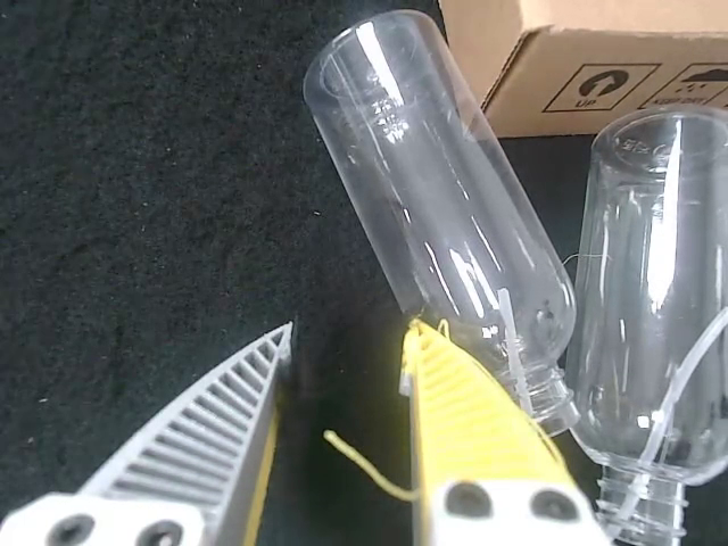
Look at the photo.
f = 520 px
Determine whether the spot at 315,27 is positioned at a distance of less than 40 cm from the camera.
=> yep
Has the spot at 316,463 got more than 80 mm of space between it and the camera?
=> yep
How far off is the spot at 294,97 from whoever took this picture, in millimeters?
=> ~192 mm
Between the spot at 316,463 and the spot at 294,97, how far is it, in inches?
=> ~5.1 in
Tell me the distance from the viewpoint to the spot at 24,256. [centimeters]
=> ~16.7 cm
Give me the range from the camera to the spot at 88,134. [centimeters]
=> ~18.0 cm
